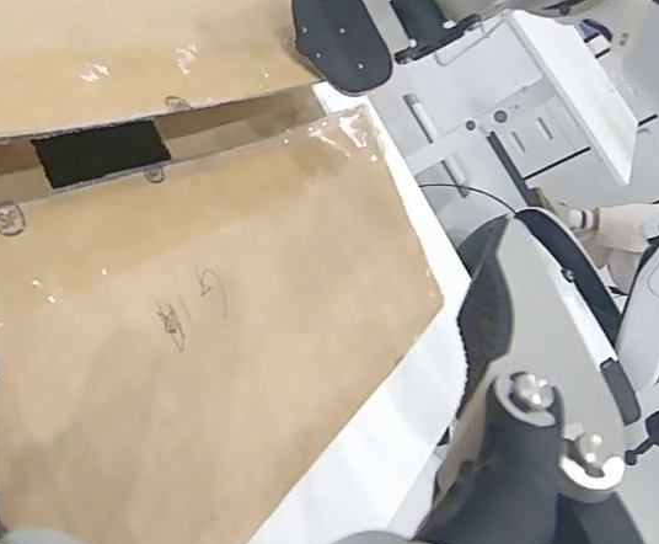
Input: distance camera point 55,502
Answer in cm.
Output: 14.4
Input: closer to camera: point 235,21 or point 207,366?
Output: point 207,366
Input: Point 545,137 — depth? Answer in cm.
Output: 301.0
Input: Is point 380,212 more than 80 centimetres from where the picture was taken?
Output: Nope
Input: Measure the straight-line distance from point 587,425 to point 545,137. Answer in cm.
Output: 315.4
